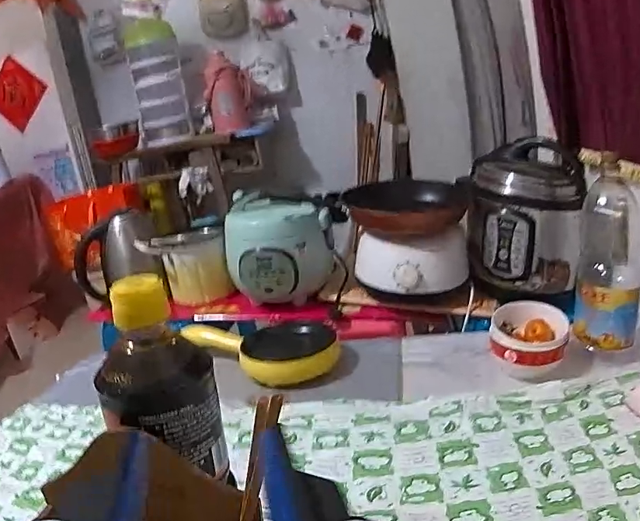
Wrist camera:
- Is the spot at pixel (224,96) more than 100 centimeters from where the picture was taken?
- yep
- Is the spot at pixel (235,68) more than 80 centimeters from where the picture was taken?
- yep
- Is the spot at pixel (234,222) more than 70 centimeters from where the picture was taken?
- yep
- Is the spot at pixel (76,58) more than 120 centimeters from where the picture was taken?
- yep
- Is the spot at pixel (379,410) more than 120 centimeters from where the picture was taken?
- nope
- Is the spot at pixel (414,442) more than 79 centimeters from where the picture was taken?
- nope
